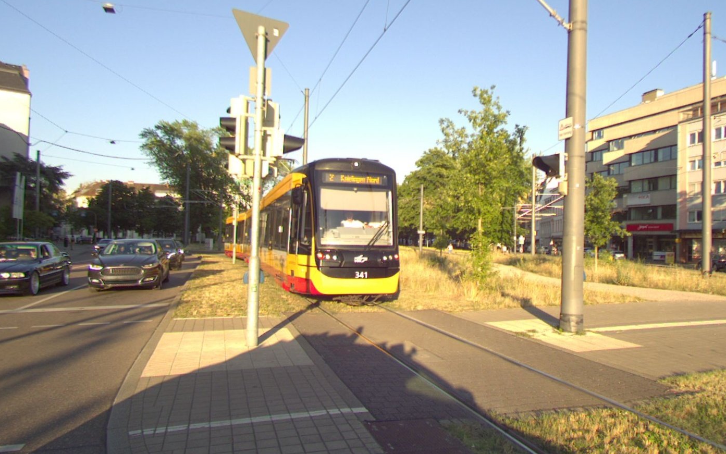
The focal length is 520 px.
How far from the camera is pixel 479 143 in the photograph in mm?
14179

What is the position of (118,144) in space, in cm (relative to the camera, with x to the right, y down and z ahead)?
(-2061, -684, 4521)

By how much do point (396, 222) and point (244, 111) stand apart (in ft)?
17.9

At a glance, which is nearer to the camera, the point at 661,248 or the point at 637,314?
the point at 637,314

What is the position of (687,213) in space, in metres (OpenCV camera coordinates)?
(37.87, -1.56, 58.61)

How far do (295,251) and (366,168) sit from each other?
256 cm

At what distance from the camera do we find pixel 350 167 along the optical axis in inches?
464

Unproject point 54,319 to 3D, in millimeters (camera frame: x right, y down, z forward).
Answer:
(-5743, 1682, 10075)

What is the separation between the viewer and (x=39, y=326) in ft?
30.3

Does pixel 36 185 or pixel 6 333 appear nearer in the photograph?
pixel 6 333

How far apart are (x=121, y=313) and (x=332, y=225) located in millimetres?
5131

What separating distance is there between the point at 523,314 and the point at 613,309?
2200 mm

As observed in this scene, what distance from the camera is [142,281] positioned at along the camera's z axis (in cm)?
1484

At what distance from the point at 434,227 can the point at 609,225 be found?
31.1ft

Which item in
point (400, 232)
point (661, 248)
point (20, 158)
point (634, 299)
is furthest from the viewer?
point (661, 248)

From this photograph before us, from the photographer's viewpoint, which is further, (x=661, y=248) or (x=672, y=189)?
(x=661, y=248)

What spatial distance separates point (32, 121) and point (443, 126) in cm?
7731

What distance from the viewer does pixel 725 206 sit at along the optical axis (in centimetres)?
5412

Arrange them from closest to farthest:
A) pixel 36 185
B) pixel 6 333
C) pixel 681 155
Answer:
pixel 6 333
pixel 681 155
pixel 36 185

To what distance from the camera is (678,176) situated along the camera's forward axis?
59788 mm

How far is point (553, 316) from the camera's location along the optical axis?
10.5 metres

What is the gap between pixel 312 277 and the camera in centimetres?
1131

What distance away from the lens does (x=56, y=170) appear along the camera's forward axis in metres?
70.2
